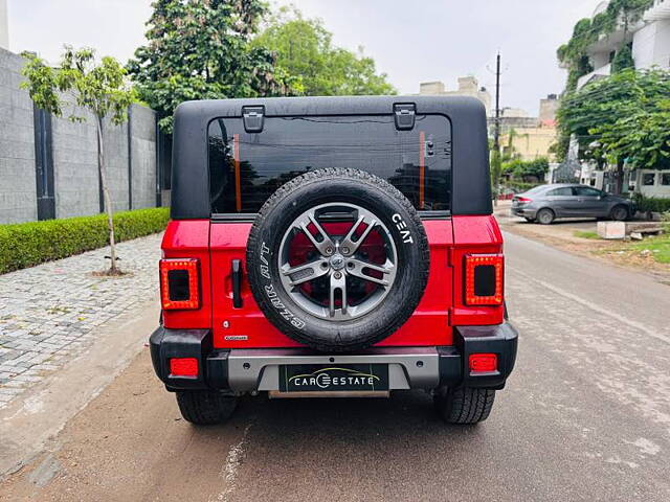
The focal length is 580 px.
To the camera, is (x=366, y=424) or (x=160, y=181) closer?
(x=366, y=424)

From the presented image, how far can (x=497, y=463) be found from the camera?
3406 mm

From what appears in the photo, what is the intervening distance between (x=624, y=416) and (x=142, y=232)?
537 inches

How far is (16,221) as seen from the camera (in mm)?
11016

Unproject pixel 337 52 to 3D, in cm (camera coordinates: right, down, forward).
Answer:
(17, -1301, 3788)

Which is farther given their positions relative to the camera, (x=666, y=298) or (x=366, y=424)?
(x=666, y=298)

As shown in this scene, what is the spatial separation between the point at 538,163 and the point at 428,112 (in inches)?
2063

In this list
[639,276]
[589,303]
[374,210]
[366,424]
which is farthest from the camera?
[639,276]

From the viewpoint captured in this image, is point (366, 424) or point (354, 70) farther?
point (354, 70)

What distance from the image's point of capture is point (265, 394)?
453 centimetres

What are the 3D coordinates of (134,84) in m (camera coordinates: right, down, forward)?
(-7.30, -6.08, 21.03)

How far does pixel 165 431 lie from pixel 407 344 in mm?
1835

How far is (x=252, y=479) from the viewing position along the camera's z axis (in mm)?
3244

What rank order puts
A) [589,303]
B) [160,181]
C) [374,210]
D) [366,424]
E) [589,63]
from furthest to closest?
[589,63], [160,181], [589,303], [366,424], [374,210]

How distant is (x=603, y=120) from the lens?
23.7 metres

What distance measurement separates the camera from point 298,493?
3.08 m

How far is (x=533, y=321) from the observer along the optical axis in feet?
23.1

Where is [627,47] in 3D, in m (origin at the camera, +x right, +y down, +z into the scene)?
(16.43, -11.43, 32.44)

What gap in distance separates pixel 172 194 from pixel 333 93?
3412 centimetres

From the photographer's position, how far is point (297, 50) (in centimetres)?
3553

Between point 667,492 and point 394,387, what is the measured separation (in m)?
1.55

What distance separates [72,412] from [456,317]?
3.00m

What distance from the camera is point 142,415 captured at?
14.0 ft
